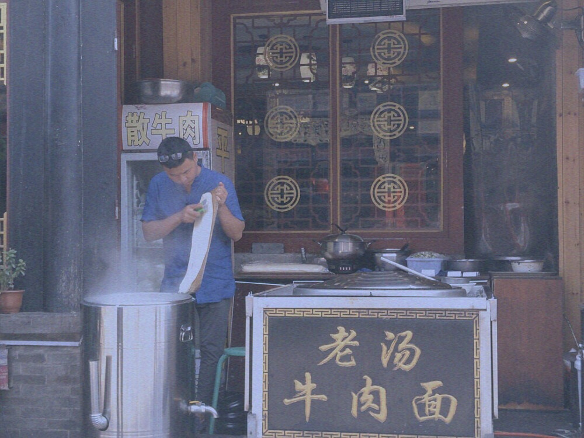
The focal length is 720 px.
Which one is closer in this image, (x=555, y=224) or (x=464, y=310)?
(x=464, y=310)

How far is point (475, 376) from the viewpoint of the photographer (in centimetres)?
351

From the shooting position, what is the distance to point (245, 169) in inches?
276

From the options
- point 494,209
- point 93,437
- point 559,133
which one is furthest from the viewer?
point 494,209

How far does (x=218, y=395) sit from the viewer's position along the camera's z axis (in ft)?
16.6

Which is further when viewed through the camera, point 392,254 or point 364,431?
point 392,254

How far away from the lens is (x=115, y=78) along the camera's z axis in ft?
16.6

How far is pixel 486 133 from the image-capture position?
7211mm

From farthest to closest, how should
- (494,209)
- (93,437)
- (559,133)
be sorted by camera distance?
(494,209) > (559,133) > (93,437)

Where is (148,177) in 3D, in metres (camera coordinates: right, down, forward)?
(-1.31, -0.38, 6.56)

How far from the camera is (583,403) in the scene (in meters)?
4.45

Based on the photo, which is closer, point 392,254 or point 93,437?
point 93,437

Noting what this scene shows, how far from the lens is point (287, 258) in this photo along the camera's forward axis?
6.82m

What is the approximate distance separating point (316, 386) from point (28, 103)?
2.89m

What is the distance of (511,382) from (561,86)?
2.44 metres

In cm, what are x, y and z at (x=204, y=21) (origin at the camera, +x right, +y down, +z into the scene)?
(-83, -186, 679)

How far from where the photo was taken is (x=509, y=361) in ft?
18.9

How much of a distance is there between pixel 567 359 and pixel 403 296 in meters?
2.47

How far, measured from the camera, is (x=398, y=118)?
6.77m

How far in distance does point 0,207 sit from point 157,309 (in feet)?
7.95

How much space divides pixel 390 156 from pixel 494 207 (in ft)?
3.89

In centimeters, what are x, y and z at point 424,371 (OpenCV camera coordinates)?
(66, 75, 355)

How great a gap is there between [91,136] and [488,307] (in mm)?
2956
